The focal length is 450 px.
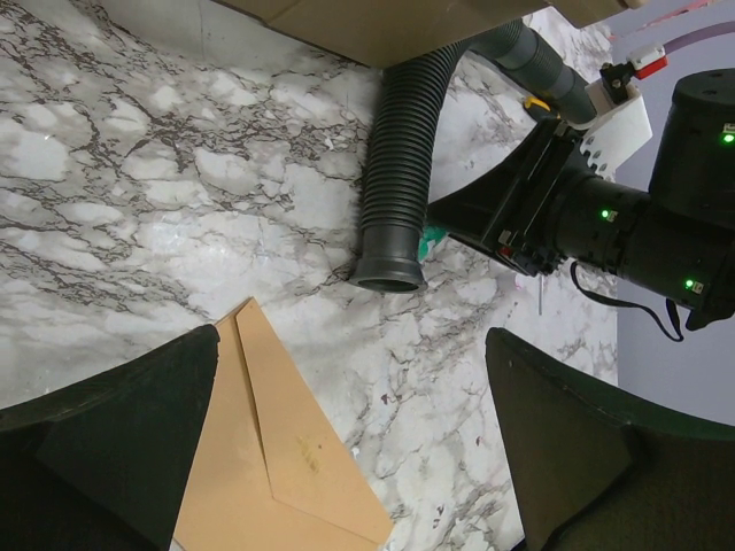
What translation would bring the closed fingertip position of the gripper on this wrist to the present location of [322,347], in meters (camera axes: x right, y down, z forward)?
(-0.027, 0.027, 0.161)

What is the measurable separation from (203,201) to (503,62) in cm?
35.8

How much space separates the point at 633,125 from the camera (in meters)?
0.317

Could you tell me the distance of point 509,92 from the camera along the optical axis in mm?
506

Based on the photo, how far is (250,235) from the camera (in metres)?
0.272

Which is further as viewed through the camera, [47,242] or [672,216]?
[672,216]

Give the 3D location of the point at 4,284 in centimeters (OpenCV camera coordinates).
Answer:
(-15.5, 0.1, 18.8)

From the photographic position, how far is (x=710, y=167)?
0.215m

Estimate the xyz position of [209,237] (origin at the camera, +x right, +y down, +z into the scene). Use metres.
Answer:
(-0.091, -0.025, 0.253)

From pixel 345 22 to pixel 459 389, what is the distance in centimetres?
32.1

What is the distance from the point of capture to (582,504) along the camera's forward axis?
83 millimetres

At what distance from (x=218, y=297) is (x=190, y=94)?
11.3 centimetres

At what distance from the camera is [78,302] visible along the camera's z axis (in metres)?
0.207

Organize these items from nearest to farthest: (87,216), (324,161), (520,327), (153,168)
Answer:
(87,216) → (153,168) → (324,161) → (520,327)

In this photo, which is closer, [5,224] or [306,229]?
[5,224]

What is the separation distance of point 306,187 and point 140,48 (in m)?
0.119

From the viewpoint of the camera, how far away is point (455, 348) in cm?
42.5

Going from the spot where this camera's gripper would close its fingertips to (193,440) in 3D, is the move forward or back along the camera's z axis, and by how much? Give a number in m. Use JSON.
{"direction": "back", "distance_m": 0.020}

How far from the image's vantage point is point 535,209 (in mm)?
299

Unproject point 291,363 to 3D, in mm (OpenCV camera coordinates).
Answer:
(-52, 53, 291)

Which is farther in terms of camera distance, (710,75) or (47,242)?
(710,75)

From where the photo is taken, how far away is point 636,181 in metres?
0.776

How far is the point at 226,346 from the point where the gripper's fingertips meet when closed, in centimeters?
13.5

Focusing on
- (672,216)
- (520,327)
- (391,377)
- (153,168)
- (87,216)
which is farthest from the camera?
(520,327)

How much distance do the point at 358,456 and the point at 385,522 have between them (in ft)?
0.210

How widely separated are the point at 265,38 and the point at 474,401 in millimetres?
362

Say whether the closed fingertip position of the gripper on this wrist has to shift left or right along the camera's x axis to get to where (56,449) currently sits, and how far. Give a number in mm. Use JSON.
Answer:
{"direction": "left", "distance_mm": 44}
